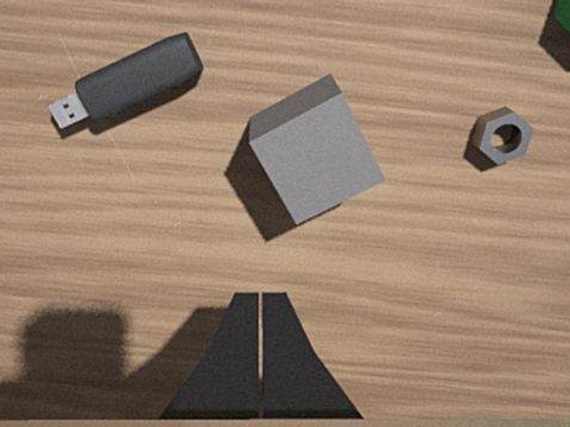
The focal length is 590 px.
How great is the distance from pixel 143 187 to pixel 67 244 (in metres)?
0.038

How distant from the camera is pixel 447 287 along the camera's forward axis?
0.235 metres

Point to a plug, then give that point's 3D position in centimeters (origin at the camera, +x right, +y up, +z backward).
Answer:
(131, 81), at (-4.8, 4.2, -18.5)

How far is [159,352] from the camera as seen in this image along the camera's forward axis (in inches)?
9.53

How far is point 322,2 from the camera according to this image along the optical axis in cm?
19.1

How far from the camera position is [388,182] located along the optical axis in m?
0.216

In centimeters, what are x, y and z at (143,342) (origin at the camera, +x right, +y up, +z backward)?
(-5.8, -5.3, -24.0)

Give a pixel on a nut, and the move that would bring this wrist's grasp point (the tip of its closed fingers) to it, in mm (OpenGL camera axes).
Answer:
(512, 145), offset (85, 49, -35)

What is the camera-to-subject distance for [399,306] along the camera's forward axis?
0.779 ft

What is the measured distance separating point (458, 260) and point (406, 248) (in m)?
0.021

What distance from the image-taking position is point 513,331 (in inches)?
9.62

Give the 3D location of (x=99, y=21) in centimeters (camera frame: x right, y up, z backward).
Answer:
(-6.0, 6.2, -19.0)

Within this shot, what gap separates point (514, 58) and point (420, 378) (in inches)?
5.24

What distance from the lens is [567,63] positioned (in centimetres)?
20.2

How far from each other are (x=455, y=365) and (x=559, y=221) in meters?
0.073

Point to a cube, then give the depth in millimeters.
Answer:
(314, 150), 178 millimeters

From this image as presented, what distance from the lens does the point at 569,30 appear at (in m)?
0.196
